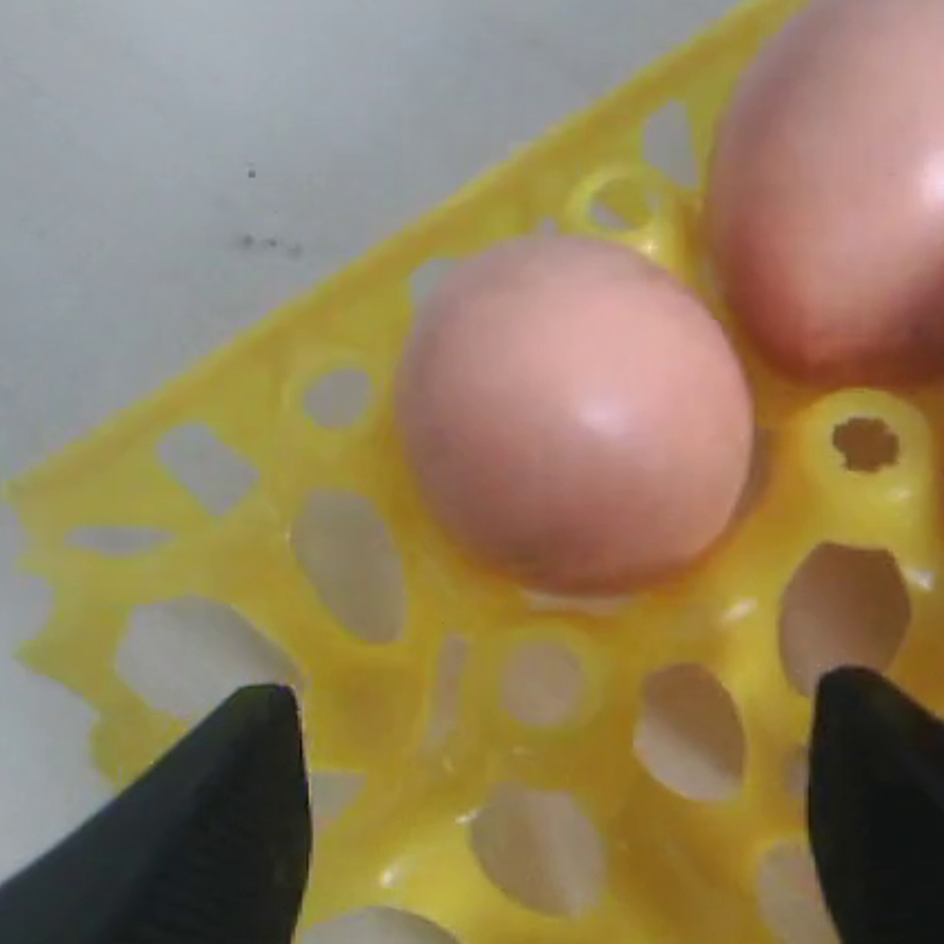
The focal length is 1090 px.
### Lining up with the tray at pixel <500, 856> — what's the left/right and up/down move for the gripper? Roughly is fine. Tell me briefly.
Move 1 centimeter left and 4 centimeters down.

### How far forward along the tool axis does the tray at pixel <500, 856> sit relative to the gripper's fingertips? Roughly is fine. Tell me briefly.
About 3 centimeters along the axis.

